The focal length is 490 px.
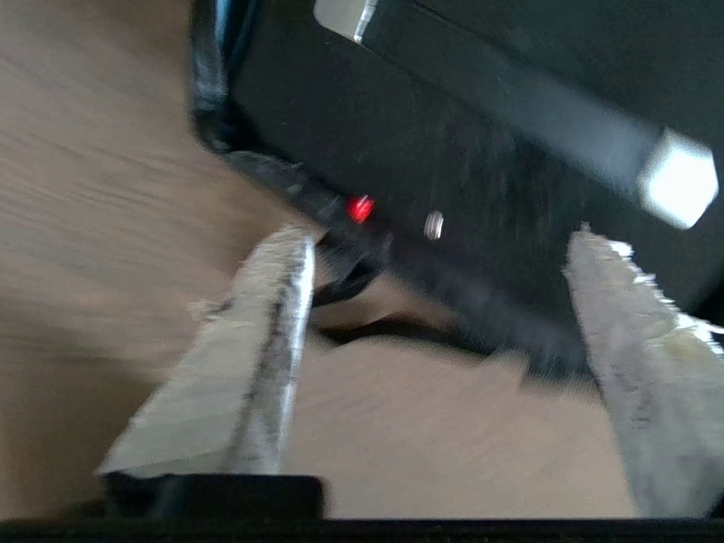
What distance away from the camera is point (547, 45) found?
20.0cm

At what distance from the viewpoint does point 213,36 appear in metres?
0.23

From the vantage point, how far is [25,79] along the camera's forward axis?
45.0 centimetres

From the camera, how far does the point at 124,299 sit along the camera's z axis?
19.34 inches

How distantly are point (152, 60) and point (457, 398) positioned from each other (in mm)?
380

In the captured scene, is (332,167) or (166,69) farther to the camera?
(166,69)

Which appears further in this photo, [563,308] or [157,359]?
[157,359]

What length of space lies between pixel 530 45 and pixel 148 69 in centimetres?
33.2

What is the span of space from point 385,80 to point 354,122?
0.02 metres

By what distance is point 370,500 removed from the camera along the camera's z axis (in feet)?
1.57

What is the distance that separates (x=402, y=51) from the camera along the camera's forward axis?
0.21 meters

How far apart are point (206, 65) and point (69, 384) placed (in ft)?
1.49

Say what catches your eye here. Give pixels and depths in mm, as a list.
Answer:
- case (516,151): 217 mm
- flat handle (516,97): 207 mm

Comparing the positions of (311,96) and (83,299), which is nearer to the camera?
(311,96)

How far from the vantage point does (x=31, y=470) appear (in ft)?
2.02

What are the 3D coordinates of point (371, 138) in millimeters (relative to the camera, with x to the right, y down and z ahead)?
(5, -63, 232)

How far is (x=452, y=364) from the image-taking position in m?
0.41

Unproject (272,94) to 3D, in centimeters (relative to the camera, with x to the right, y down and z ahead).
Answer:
(-4.2, -8.4, 23.7)
